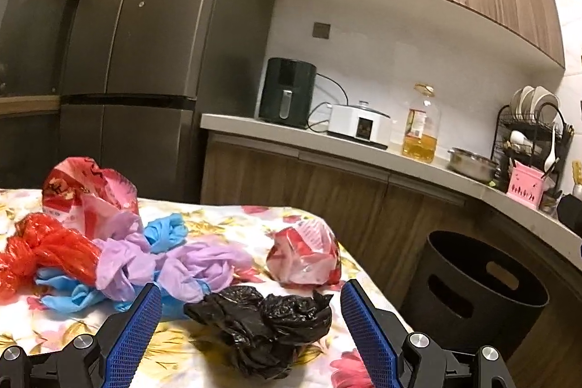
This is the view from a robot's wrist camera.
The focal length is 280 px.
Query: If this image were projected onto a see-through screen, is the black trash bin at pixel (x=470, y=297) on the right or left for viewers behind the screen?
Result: left
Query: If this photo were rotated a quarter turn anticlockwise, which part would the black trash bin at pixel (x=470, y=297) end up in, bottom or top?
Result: top
